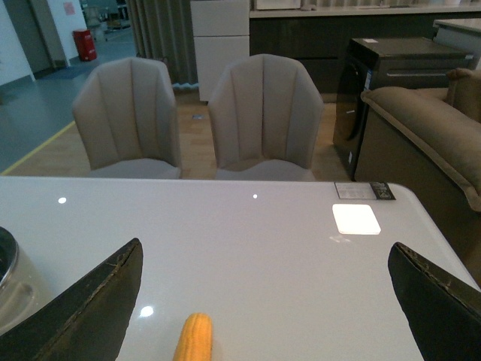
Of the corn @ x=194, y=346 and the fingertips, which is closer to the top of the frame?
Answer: The fingertips
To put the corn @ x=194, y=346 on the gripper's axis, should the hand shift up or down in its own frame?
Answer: Down
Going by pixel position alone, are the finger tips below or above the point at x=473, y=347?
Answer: Above
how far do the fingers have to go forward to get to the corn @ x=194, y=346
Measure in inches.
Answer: Around 5 inches
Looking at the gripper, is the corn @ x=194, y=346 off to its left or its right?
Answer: Left
